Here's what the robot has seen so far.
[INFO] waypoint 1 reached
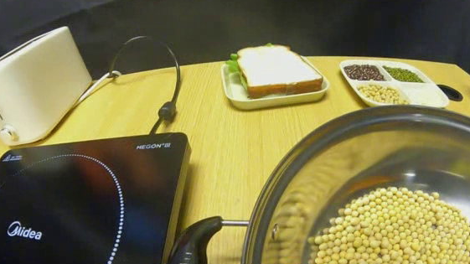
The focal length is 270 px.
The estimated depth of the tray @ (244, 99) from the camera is 360 mm.
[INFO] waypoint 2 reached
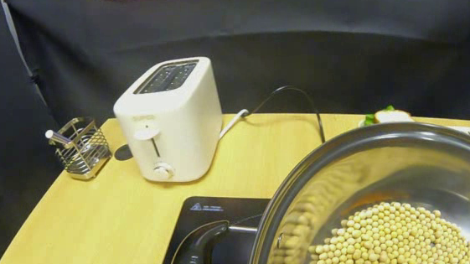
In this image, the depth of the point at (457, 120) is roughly 478 mm.
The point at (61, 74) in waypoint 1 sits 398 mm from the camera.
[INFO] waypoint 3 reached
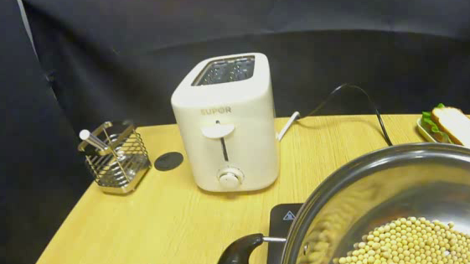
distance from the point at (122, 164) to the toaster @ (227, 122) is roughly 187 mm
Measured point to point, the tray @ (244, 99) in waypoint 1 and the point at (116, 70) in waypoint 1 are 384 mm apart.
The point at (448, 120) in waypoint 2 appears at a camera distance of 474 mm.
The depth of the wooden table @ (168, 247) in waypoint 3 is 280 mm.
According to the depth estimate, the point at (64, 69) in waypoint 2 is 615 mm from the camera.
